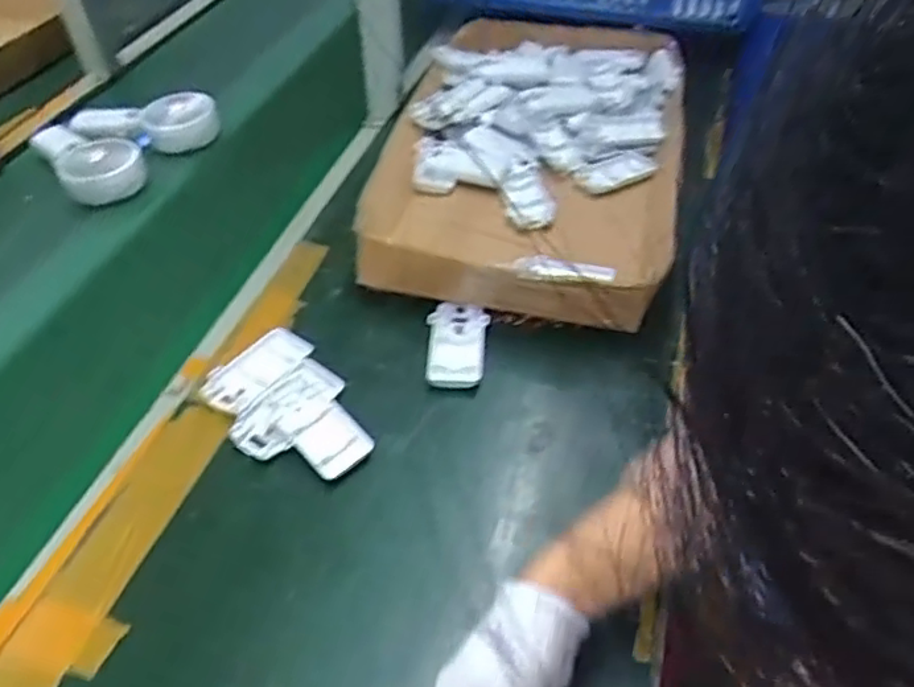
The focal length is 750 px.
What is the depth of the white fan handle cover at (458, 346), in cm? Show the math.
Endpoints: (458, 304), (458, 389)
True size ≈ 7.7 cm
Size in the image = 389 - 304 = 85 px
Depth = focal length · true size / size in the image = 750 · 7.7 / 85 = 67.9 cm
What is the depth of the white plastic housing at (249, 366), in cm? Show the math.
Endpoints: (208, 405), (296, 335)
True size ≈ 9.8 cm
Size in the image = √((296 - 208)² + (405 - 335)²) = 112 px
Depth = focal length · true size / size in the image = 750 · 9.8 / 112 = 65.6 cm
